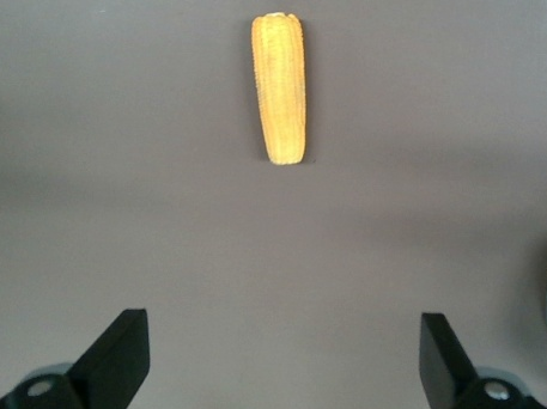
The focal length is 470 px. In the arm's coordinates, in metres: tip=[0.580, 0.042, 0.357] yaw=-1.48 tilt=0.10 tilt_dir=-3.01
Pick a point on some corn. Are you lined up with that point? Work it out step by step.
Corn: pixel (277, 32)
Going straight down, the gripper lands at: (304, 144)
Error right in the image ~ -0.024 m
Error up in the image ~ 0.113 m
Image right, in the arm's axes = (cos(yaw), sin(yaw)) = (cos(-1.48), sin(-1.48)) = (0.091, -0.996)
Image up, in the arm's axes = (-sin(yaw), cos(yaw)) = (0.996, 0.091)
Move = error right * image right + error up * image up = -0.024 * (0.091, -0.996) + 0.113 * (0.996, 0.091) = (0.110, 0.034) m
Goal = tip + move = (0.580, 0.042) + (0.110, 0.034) = (0.690, 0.076) m
Length of the move = sqrt(0.110**2 + 0.034**2) = 0.115 m
Lined up (within 0.02 m)? 0.115 >= 0.02, so no
